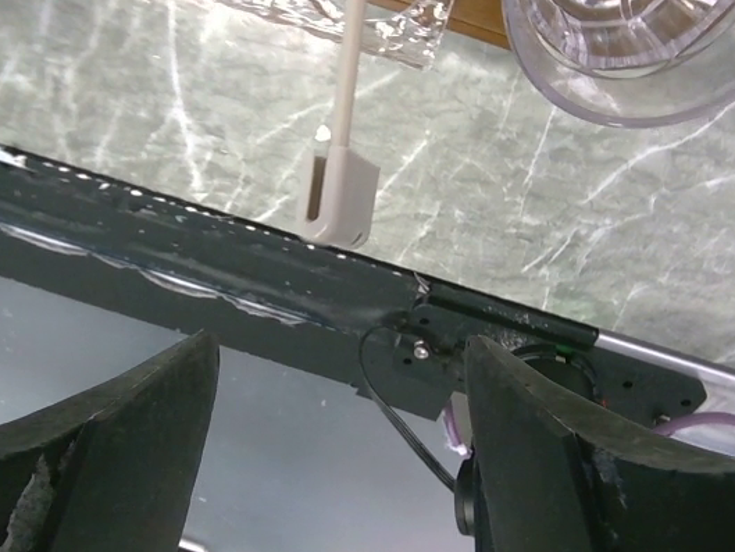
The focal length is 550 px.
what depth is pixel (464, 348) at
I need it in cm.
37.7 cm.

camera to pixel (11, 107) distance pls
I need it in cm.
33.8 cm.

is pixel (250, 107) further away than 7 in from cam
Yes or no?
Yes.

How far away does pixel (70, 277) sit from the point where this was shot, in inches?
16.1 in.

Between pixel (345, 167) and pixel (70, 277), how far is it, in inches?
13.3 in.

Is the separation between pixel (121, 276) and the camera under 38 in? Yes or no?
Yes.

